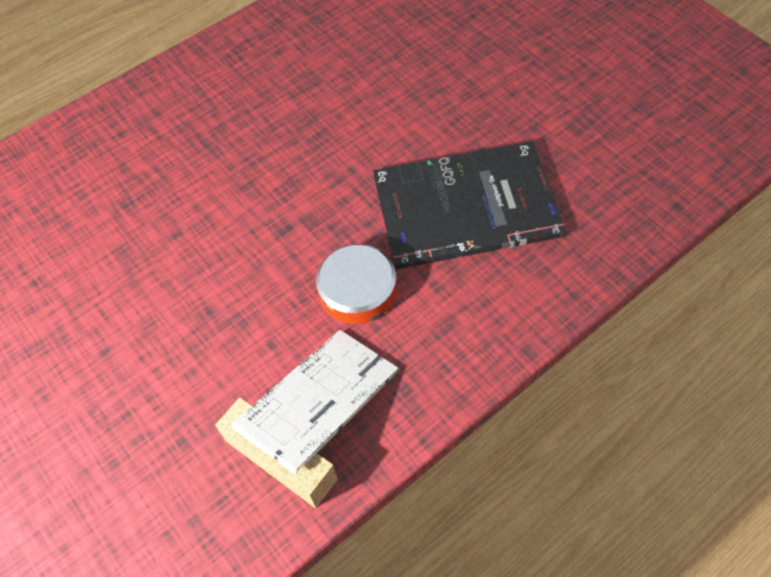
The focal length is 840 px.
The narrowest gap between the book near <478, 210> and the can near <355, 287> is 0.006m.
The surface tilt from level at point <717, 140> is 0 deg.
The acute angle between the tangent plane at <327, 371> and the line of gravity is 70 deg.
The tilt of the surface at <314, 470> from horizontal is 0 deg.
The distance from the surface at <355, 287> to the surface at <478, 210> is 0.178m.
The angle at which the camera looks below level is 60 deg.
